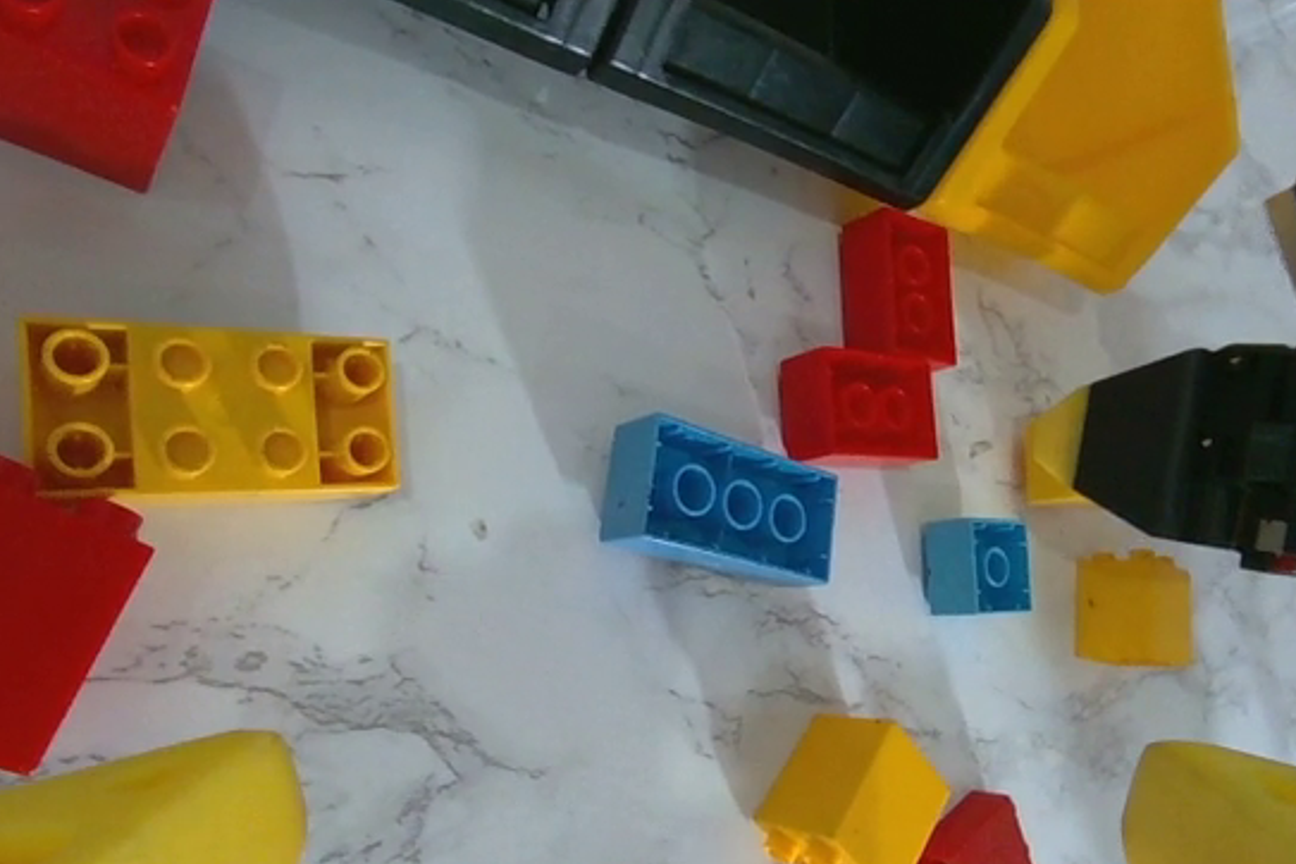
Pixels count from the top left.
For a 0.71in opening, is the yellow brick located at (x=137, y=409) narrow enough?
Nope.
